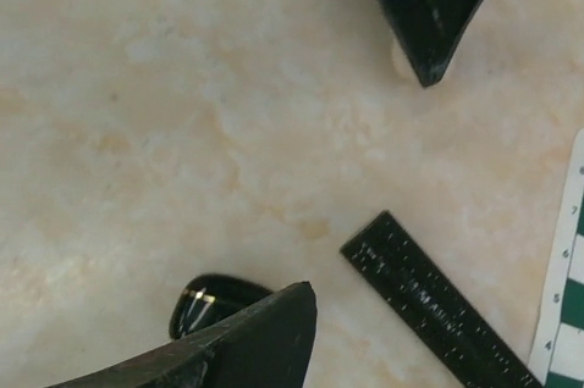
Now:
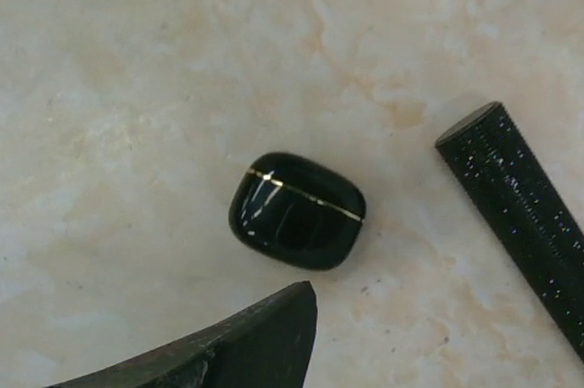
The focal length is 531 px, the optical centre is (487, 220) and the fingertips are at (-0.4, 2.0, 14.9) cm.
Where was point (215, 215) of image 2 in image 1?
[157, 332]
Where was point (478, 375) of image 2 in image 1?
out of view
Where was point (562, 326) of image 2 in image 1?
out of view
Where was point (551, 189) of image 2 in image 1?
[442, 277]
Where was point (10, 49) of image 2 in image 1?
out of view
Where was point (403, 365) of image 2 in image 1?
out of view
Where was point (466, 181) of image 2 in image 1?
[369, 276]
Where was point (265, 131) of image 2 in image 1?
[195, 258]
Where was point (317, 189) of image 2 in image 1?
[243, 299]
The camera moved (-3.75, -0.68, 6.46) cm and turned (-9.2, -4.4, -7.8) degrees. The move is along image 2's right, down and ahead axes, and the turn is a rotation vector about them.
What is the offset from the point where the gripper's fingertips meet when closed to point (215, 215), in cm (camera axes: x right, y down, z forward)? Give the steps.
In image 1: (157, 332)
Lens distortion: small, but the parallax is too slight for a reliable depth
Estimated depth ≈ 22.5 cm
Right of the camera = (x - centre x) · depth / focal length = (215 - 487) · 22.5 / 531 = -11.5 cm
Down from the camera = (y - centre y) · depth / focal length = (215 - 220) · 22.5 / 531 = -0.2 cm
From the fingertips = (right, down, depth) - fingertips = (-11.5, -0.2, 22.5) - (-0.4, 2.0, 14.9) = (-11.1, -2.2, 7.6) cm
Would the fingertips close on that exact spot? no
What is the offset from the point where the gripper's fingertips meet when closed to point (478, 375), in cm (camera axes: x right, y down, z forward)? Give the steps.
In image 1: out of view, so can't triangulate
Estimated depth ≈ 28.8 cm
Right of the camera = (x - centre x) · depth / focal length = (478 - 487) · 28.8 / 531 = -0.5 cm
Down from the camera = (y - centre y) · depth / focal length = (375 - 220) · 28.8 / 531 = 8.4 cm
From the fingertips = (right, down, depth) - fingertips = (-0.5, 8.4, 28.8) - (-0.4, 2.0, 14.9) = (-0.1, 6.4, 13.9) cm
Would the fingertips close on that exact spot? no
